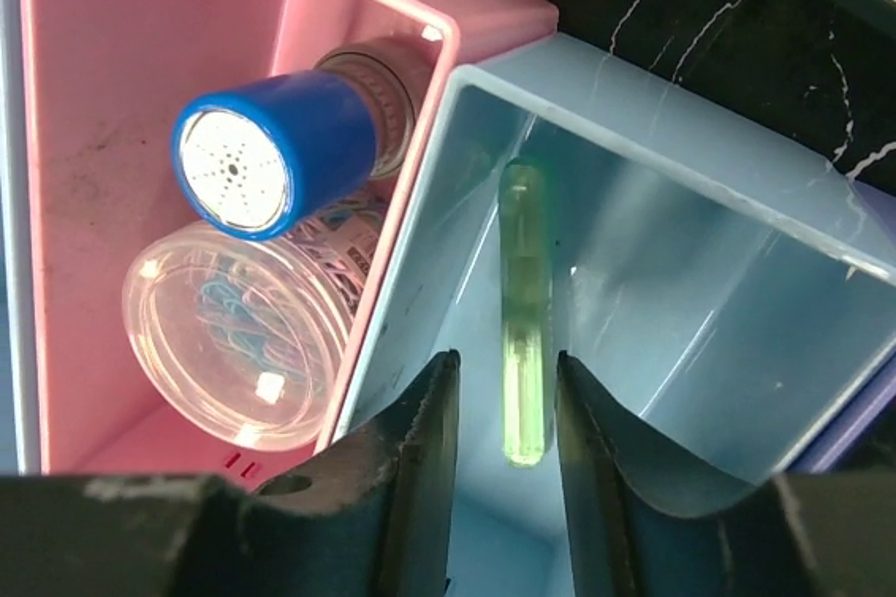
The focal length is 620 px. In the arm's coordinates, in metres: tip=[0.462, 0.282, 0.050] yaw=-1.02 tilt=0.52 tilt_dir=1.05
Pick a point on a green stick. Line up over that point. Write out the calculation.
Green stick: pixel (523, 266)
Going straight down, the gripper lands at: (519, 342)
Error right in the image ~ 0.000 m
Error up in the image ~ 0.019 m
Image right, in the arm's axes = (cos(yaw), sin(yaw)) = (cos(-1.02), sin(-1.02)) = (0.523, -0.852)
Image up, in the arm's axes = (-sin(yaw), cos(yaw)) = (0.852, 0.523)
Move = error right * image right + error up * image up = 0.000 * (0.523, -0.852) + 0.019 * (0.852, 0.523) = (0.016, 0.010) m
New position = tip + move = (0.462, 0.282) + (0.016, 0.010) = (0.478, 0.292) m
Distance to move = sqrt(0.016**2 + 0.010**2) = 0.019 m
Lined up before moving (within 0.02 m)? 0.019 < 0.02, so yes
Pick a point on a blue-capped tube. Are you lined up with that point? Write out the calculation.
Blue-capped tube: pixel (261, 155)
Going straight down, the gripper lands at: (519, 342)
Error right in the image ~ -0.034 m
Error up in the image ~ 0.056 m
Image right, in the arm's axes = (cos(yaw), sin(yaw)) = (cos(-1.02), sin(-1.02)) = (0.523, -0.852)
Image up, in the arm's axes = (-sin(yaw), cos(yaw)) = (0.852, 0.523)
Move = error right * image right + error up * image up = -0.034 * (0.523, -0.852) + 0.056 * (0.852, 0.523) = (0.030, 0.058) m
New position = tip + move = (0.462, 0.282) + (0.030, 0.058) = (0.492, 0.340) m
Distance to move = sqrt(0.030**2 + 0.058**2) = 0.065 m
Lined up (within 0.02 m)? 0.065 >= 0.02, so no
